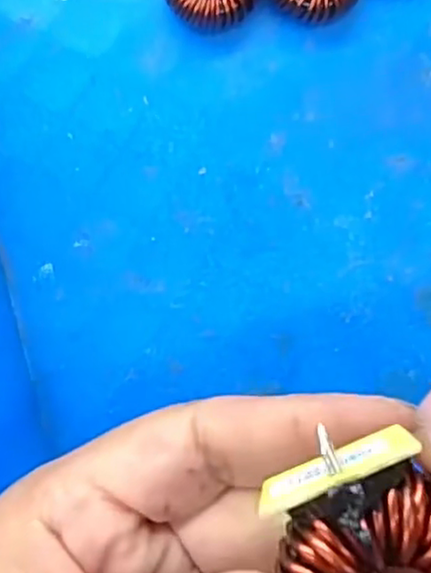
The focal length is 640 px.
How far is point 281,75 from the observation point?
0.24m

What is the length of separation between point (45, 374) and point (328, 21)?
0.564 ft

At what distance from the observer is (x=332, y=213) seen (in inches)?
9.67

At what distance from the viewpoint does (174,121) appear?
0.793 feet

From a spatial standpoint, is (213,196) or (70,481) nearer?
(70,481)

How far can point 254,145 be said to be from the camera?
243 mm

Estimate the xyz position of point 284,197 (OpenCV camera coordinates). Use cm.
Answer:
(2.6, -3.5, 24.5)

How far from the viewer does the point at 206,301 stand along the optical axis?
24.7cm

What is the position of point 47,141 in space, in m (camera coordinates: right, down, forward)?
(-0.064, -0.056, 0.239)

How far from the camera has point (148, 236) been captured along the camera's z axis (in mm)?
245

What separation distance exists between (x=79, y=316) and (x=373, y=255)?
0.11 m

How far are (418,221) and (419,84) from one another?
0.05m

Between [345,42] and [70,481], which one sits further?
[345,42]

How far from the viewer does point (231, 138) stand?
0.24 metres

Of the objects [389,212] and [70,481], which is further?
[389,212]

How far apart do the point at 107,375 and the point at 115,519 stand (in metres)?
0.12

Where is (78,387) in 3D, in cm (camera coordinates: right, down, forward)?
(-5.1, 3.7, 24.5)

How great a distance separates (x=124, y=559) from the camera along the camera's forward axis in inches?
5.19

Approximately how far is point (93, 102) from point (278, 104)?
0.235 feet

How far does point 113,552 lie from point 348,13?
0.662 ft

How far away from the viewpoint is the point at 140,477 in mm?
132
